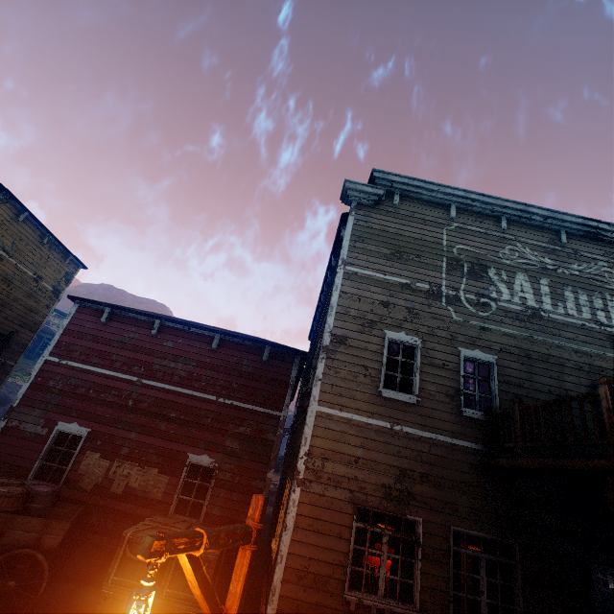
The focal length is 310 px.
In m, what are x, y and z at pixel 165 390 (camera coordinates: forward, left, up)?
(9.75, 4.49, -2.67)

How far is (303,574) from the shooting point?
229 inches

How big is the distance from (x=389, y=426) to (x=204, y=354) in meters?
6.39

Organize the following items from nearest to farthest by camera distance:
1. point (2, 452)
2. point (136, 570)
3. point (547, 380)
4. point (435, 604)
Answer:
point (435, 604) → point (136, 570) → point (547, 380) → point (2, 452)

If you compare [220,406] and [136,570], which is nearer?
[136,570]

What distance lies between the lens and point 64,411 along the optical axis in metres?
9.26

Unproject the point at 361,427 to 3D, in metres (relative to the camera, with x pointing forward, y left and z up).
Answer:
(7.05, -1.24, -2.77)

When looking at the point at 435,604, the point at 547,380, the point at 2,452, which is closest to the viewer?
the point at 435,604

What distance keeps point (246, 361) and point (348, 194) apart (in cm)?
647

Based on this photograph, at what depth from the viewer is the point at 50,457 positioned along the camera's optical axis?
9.06 m

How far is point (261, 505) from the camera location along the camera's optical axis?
3.73 metres

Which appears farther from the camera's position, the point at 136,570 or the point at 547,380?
the point at 547,380

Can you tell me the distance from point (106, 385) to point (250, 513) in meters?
8.18

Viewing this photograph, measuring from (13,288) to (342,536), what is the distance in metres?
17.4

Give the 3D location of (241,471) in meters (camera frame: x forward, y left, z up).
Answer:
(8.98, 1.92, -4.82)

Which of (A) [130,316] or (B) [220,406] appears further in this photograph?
(A) [130,316]

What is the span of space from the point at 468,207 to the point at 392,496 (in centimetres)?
897

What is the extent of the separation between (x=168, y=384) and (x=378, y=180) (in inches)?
377

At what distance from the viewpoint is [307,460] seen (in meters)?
6.64

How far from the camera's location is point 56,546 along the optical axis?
6.46 m

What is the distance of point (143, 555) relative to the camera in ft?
8.02

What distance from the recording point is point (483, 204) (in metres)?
10.2

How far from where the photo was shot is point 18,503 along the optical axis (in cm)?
659
